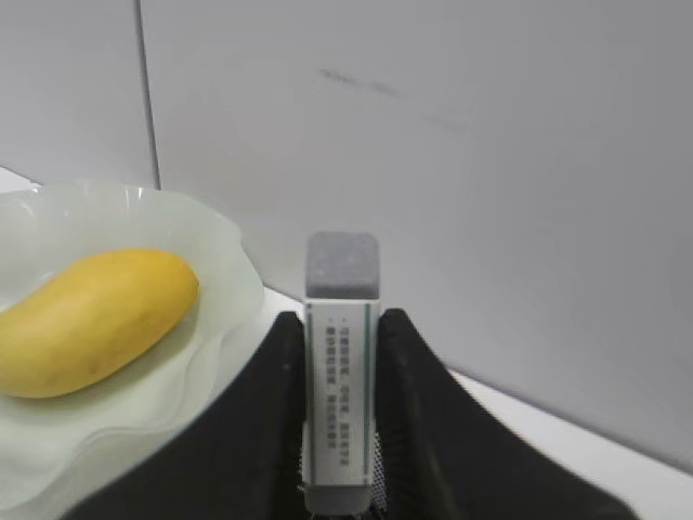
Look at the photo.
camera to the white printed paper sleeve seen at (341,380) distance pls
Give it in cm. Somewhere near 11.0 cm.
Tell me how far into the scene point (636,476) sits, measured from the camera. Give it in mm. Maybe 275 mm.
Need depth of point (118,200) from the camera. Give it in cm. Approximately 36.1 cm.
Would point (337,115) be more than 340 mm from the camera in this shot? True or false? false
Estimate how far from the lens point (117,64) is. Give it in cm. Point (117,64) sits about 33.2 cm away.
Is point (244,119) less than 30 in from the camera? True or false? true
